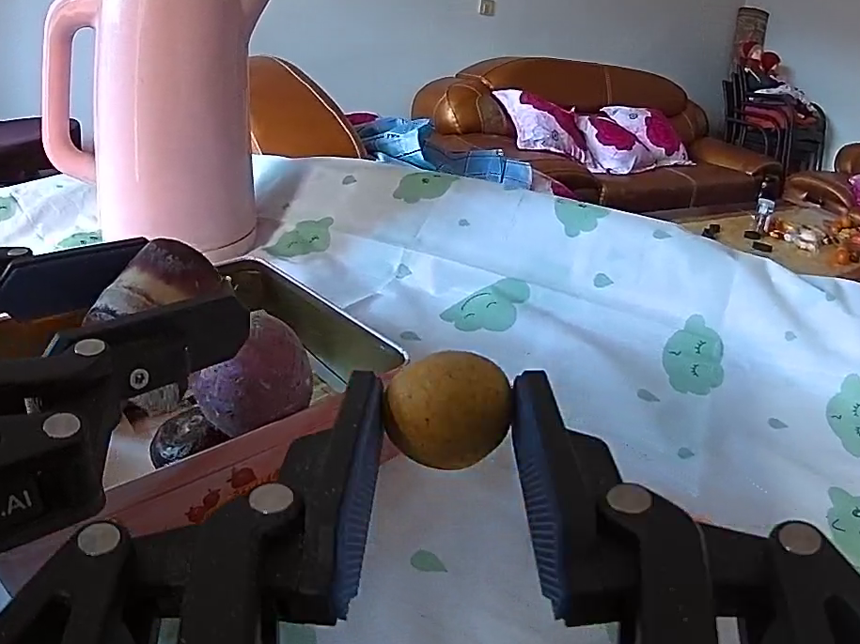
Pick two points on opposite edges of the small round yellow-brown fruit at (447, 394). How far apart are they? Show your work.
True span ~ 2.4 cm
Opposite edges: (447, 351), (447, 468)
Span in the image = 468 - 351 = 117 px
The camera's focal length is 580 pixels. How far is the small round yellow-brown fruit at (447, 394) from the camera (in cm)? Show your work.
Distance = focal length * true span / span in the image = 580 * 2.4 / 117 = 11.9 cm
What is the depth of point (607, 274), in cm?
40.1
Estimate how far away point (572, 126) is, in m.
2.584
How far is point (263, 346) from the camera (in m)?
0.204
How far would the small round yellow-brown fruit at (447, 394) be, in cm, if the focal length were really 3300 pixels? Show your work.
Distance = focal length * true span / span in the image = 3300 * 2.4 / 117 = 67.7 cm
